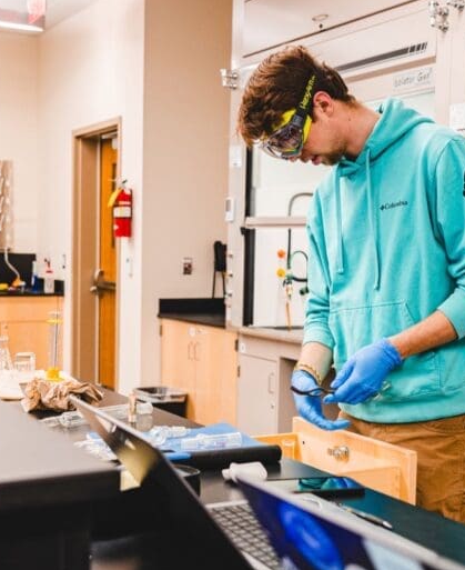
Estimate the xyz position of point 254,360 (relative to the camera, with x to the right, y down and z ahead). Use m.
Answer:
(0.11, 0.37, 4.25)

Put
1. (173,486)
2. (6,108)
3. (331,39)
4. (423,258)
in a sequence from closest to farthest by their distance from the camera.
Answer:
(173,486), (423,258), (331,39), (6,108)

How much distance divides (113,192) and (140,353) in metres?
1.27

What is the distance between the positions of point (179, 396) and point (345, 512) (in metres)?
3.92

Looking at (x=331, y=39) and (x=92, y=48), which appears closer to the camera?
(x=331, y=39)

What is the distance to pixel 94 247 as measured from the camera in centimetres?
641

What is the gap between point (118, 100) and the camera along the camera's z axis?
5.67m

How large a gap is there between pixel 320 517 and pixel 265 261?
3943mm

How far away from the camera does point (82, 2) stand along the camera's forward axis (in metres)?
6.03

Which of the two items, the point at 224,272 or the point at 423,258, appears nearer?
the point at 423,258

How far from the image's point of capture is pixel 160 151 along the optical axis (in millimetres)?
5342

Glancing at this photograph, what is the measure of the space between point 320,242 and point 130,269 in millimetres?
3537

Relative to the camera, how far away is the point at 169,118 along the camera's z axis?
5.38 meters

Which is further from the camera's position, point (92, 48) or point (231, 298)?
point (92, 48)

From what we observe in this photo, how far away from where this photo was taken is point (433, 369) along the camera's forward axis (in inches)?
69.4

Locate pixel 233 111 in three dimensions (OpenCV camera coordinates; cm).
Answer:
(1, -85, 434)

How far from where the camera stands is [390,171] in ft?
6.12

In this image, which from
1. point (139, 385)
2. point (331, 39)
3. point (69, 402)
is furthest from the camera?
point (139, 385)

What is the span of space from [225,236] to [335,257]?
145 inches

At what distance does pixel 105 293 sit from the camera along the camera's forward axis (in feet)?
21.0

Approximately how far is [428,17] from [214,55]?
8.33ft

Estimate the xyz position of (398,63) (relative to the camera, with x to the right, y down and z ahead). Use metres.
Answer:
(0.64, -0.85, 3.36)

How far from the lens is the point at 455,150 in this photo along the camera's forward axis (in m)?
1.78
